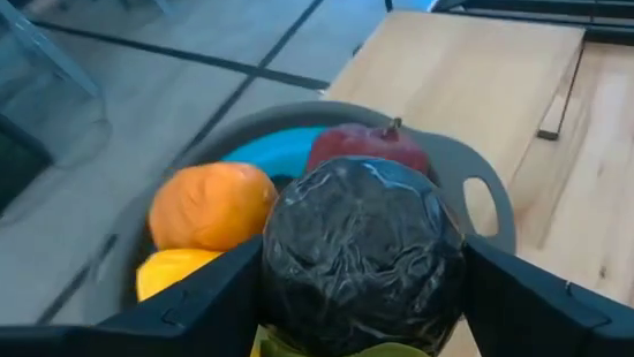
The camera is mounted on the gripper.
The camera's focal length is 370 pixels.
depth offset the spot at (x=76, y=31) relative to the crinkled black toy fruit seen at (x=363, y=252):
344 cm.
closer: the spot at (x=330, y=16) or the spot at (x=421, y=272):
The spot at (x=421, y=272).
how much farther the spot at (x=105, y=59) is than the spot at (x=4, y=176):
79 cm.
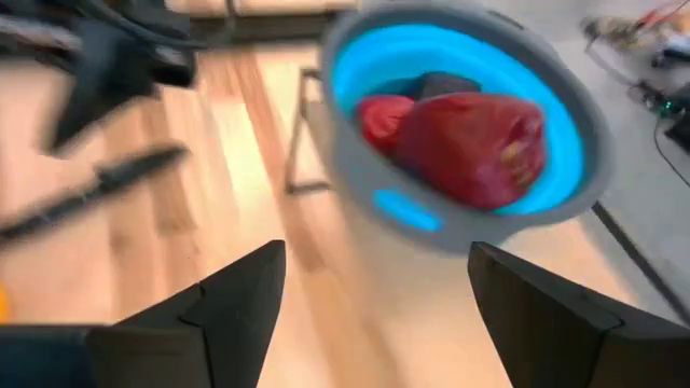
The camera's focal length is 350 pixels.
depth offset the knife seen at (x=93, y=194) relative to the bowl seen at (x=458, y=225):
19 cm.
closer: the spot at (x=554, y=72) or the spot at (x=239, y=54):
The spot at (x=554, y=72).
how much farther the spot at (x=65, y=241) is than the spot at (x=493, y=17):
6 cm.
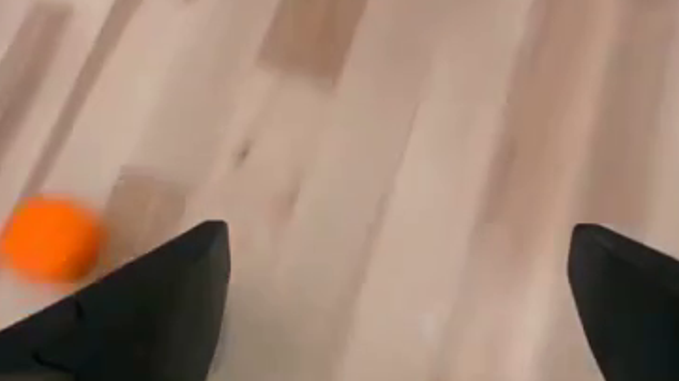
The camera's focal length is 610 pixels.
how much farther the spot at (x=316, y=297) is than the spot at (x=627, y=318):
21 cm.
